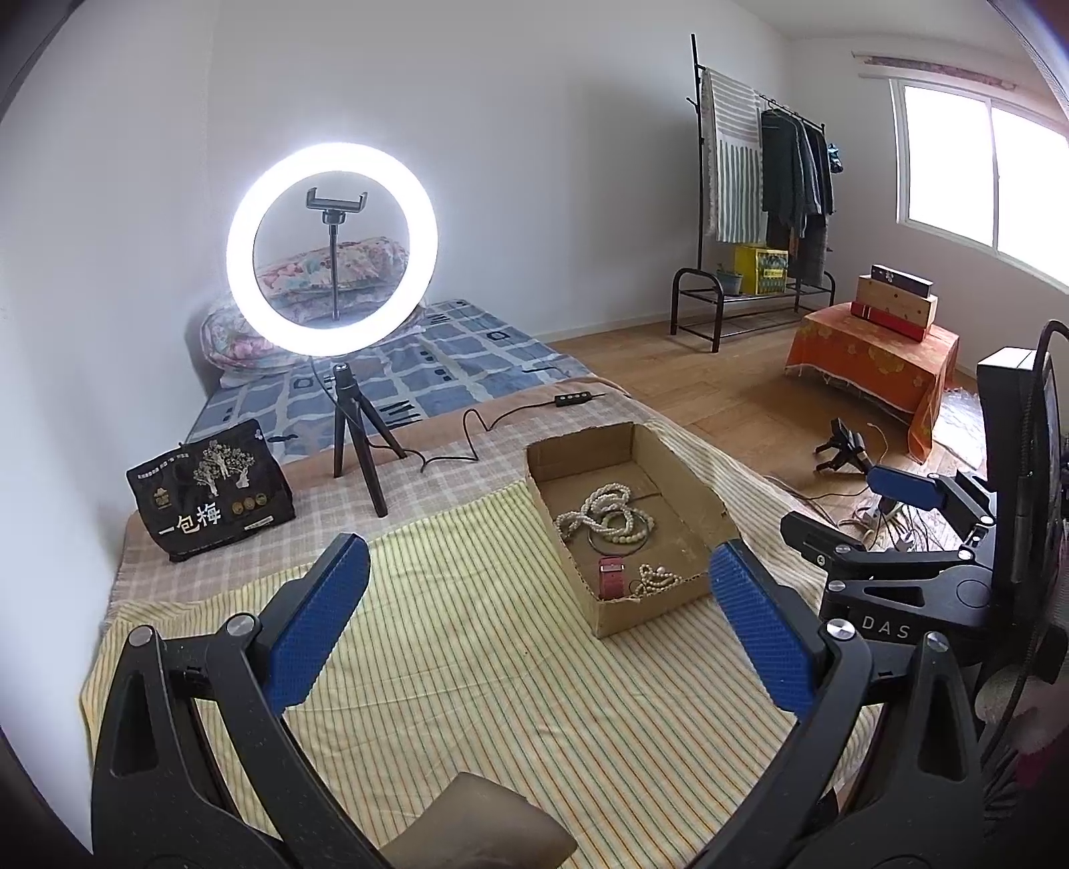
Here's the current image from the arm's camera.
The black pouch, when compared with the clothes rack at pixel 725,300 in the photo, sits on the left.
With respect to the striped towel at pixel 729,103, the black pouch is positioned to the left in the frame.
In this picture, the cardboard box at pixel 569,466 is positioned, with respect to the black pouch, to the right.
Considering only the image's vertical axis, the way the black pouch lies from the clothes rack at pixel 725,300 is down.
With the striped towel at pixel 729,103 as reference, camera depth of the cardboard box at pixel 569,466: closer.
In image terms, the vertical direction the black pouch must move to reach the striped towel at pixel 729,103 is up.
